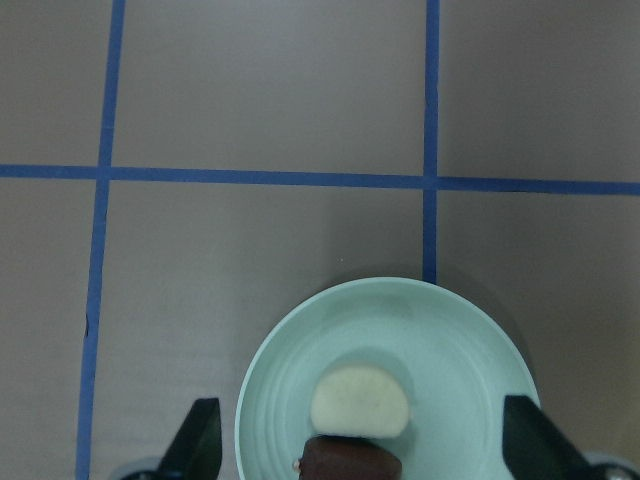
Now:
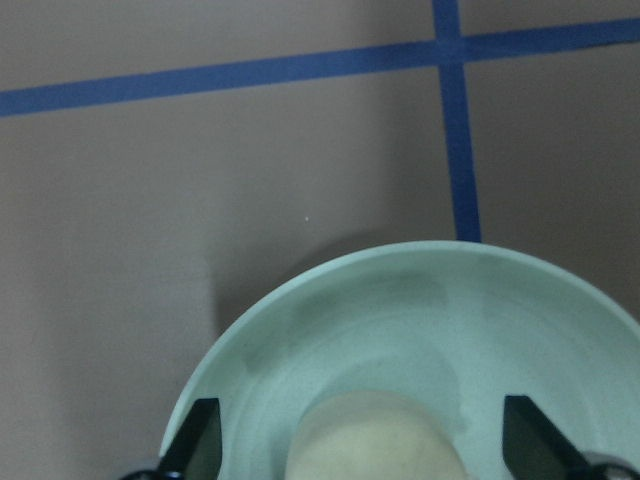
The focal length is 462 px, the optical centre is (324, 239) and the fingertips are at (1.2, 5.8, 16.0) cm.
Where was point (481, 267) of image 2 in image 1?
[431, 298]
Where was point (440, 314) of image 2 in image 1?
[408, 324]
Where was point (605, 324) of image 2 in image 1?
[496, 341]
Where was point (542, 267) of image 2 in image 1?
[464, 302]
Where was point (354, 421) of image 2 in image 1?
[352, 367]
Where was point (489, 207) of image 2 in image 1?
[442, 268]
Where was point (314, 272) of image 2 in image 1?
[341, 286]
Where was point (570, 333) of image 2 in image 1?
[478, 345]
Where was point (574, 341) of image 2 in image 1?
[480, 350]
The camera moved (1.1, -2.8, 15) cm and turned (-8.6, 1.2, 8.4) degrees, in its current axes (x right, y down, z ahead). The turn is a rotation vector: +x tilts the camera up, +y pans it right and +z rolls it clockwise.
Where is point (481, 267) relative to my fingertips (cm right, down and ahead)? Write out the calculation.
Same point in image 1: (431, 298)
Lens distortion: small
Corrected for the turn = (431, 298) rotated by (8.6, -1.2, -8.4) degrees = (423, 213)
Disparity in x = 423 - 481 = -58 px
Pixels from centre = 423 - 324 = 99 px
Depth = (focal length * move right - pixels from centre * move ahead) / disparity = (462 * 1.1 - 99 * 15) / (-58) = (508.2 - 1485) / (-58) = -976.8 / (-58) = 16.8 cm
Right of the camera = (x - centre x) * depth / focal length = (481 - 324) * 16.8 / 462 = 5.7 cm
Down from the camera = (y - centre y) * depth / focal length = (267 - 239) * 16.8 / 462 = 1.0 cm
Offset = (right, down, depth) - fingertips = (5.7, 1.0, 16.8) - (1.2, 5.8, 16.0) = (4.5, -4.8, 0.8) cm
If I closed now, would that point be between the fingertips? no
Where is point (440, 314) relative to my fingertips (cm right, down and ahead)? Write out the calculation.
Same point in image 1: (408, 324)
Lens distortion: small
Corrected for the turn = (408, 324) rotated by (8.6, -1.2, -8.4) degrees = (403, 242)
Disparity in y = 242 - 314 = -72 px
Pixels from centre = 242 - 239 = 3 px
Depth = (focal length * move down - pixels from centre * move ahead) / disparity = (462 * (-2.8) - 3 * 15) / (-72) = (-1293.6 - 45) / (-72) = -1338.6 / (-72) = 18.6 cm
Right of the camera = (x - centre x) * depth / focal length = (440 - 324) * 18.6 / 462 = 4.7 cm
Down from the camera = (y - centre y) * depth / focal length = (314 - 239) * 18.6 / 462 = 3.0 cm
Offset = (right, down, depth) - fingertips = (4.7, 3.0, 18.6) - (1.2, 5.8, 16.0) = (3.5, -2.8, 2.6) cm
If I closed now, would that point be between the fingertips? no
